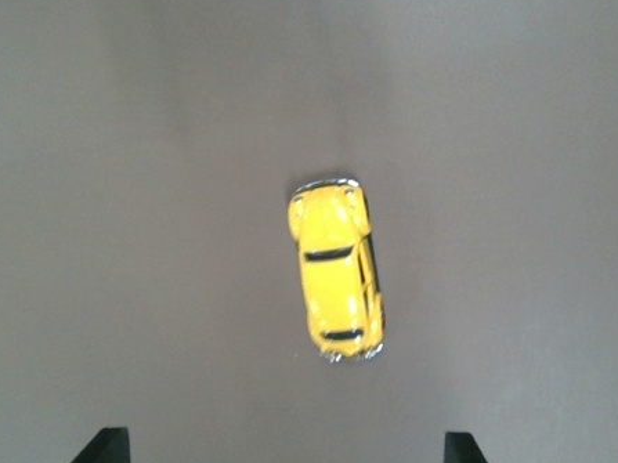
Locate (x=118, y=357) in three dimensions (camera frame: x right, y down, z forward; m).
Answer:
(-0.136, 0.090, 0.382)

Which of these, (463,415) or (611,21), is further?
(463,415)

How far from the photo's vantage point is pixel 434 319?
0.334 m

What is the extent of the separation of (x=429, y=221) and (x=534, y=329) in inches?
3.67

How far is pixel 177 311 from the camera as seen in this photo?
1.204 ft

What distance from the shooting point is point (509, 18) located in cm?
29.8

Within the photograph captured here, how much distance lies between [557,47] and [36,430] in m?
0.443

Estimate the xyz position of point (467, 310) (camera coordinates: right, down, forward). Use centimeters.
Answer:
(9.9, 4.9, 32.9)

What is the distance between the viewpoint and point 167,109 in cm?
34.5

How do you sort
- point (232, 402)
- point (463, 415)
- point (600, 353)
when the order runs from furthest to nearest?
point (232, 402)
point (463, 415)
point (600, 353)

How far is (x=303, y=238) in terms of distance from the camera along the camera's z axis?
0.315 metres

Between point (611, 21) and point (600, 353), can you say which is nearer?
point (611, 21)

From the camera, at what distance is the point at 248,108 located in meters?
0.335

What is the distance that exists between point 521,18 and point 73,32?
10.77 inches

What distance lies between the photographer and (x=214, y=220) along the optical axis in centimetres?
35.1

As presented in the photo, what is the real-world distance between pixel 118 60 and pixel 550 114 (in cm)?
26.6

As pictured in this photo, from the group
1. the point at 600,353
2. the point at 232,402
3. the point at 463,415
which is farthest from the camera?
the point at 232,402

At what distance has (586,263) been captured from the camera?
31.1 centimetres

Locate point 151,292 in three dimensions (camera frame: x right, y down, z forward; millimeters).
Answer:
(-108, 42, 369)

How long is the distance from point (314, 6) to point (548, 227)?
0.622ft

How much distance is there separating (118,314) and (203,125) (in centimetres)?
14.6

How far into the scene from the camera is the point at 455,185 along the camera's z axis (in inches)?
12.54
